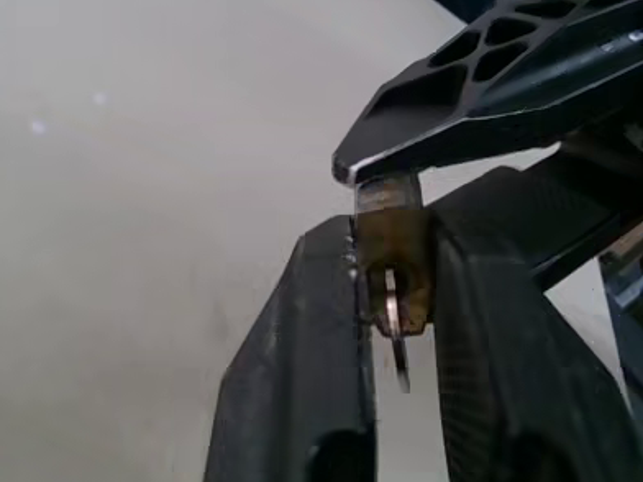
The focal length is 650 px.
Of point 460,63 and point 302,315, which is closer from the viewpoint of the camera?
point 302,315

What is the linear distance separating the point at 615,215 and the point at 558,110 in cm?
4.0

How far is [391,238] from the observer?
0.296 feet

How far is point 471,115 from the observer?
0.294 ft

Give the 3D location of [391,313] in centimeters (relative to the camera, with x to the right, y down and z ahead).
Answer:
(1.0, 1.0, 9.2)

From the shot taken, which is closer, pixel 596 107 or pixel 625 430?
pixel 625 430

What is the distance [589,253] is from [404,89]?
5.2 centimetres

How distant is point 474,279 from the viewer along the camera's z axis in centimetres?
7.3

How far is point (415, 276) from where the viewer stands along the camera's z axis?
0.300 feet

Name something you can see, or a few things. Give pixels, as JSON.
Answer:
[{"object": "silvery key", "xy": [394, 343]}]

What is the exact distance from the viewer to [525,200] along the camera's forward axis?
12.8 centimetres

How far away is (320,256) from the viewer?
0.08 meters

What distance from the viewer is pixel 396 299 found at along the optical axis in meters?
0.09

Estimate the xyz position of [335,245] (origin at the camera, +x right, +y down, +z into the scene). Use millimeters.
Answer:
(2, 0, 84)

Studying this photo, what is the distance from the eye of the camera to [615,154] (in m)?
0.13

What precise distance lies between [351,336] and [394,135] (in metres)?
0.04

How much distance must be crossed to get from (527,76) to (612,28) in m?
0.02

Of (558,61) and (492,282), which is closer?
(492,282)
